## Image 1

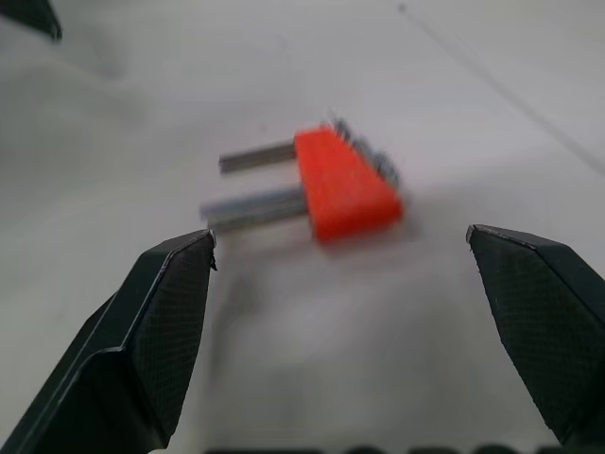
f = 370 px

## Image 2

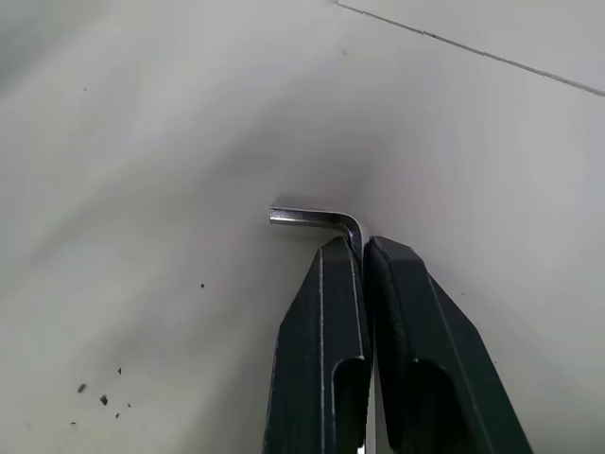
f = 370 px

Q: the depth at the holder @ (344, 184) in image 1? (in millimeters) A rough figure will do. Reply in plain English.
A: In camera coordinates, the holder @ (344, 184) in image 1 has a depth of 111 millimeters.
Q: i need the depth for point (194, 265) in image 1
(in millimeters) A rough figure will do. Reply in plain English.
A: The camera sees point (194, 265) in image 1 at a depth of 86 millimeters.
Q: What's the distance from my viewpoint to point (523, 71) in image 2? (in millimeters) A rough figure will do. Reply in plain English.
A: The depth of point (523, 71) in image 2 is 131 millimeters.
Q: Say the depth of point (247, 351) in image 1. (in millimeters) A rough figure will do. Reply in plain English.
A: From the lens, point (247, 351) in image 1 is about 96 millimeters away.
